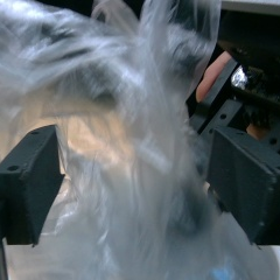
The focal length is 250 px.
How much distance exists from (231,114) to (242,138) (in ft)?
0.189

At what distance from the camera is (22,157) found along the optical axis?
82mm

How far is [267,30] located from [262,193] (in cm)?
7.7

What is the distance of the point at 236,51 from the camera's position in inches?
5.38

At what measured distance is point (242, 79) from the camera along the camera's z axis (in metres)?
0.148

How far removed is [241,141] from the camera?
0.297 feet

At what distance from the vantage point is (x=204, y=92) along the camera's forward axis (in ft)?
0.540

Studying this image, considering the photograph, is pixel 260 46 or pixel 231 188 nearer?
pixel 231 188

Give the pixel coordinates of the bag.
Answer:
[101, 88]

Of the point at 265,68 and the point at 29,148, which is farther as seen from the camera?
the point at 265,68

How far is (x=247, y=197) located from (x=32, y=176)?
70 millimetres

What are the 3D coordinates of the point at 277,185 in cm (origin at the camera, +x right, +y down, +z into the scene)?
(3.8, 1.3, 7.5)

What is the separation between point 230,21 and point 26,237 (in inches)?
5.16

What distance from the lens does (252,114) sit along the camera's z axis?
0.150m

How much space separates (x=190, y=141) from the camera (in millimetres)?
151

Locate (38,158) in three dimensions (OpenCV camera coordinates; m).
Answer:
(-0.035, 0.006, 0.085)

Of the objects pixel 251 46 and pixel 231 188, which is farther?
pixel 251 46

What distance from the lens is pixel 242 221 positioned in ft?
0.293
